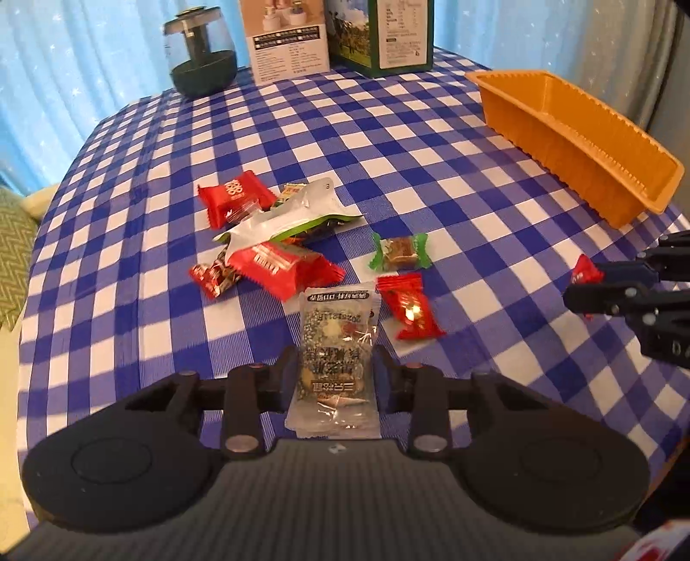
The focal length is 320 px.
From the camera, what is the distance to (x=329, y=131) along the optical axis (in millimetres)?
339

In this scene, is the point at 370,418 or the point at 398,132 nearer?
the point at 370,418

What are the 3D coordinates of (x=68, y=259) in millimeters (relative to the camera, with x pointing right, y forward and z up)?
(-283, 254, 15)

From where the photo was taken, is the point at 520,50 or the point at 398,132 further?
the point at 520,50

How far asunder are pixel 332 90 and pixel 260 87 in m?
0.128

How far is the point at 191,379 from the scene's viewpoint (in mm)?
87

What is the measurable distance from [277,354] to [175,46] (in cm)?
53.4

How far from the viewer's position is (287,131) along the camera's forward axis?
0.345 m

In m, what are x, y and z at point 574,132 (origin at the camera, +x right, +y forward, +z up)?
(0.350, 0.344, 0.207)

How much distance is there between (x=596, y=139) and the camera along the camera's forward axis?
31.8 centimetres

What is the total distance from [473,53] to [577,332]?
85.7cm

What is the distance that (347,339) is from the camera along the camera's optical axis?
0.498 ft

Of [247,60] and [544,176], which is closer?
[544,176]

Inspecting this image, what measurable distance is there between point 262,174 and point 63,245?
0.248 m

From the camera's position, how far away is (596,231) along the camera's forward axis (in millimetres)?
234

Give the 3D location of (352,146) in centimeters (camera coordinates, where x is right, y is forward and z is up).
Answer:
(1.6, 31.9, 13.3)

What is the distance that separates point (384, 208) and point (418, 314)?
0.109 metres

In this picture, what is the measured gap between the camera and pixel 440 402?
76 mm

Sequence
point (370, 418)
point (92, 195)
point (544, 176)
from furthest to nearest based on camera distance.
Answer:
point (92, 195) → point (544, 176) → point (370, 418)

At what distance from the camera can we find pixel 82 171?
36.3 cm

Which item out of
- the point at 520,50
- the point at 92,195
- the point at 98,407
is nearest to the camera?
the point at 98,407

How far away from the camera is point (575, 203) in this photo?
10.12 inches

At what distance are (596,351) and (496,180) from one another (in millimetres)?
186
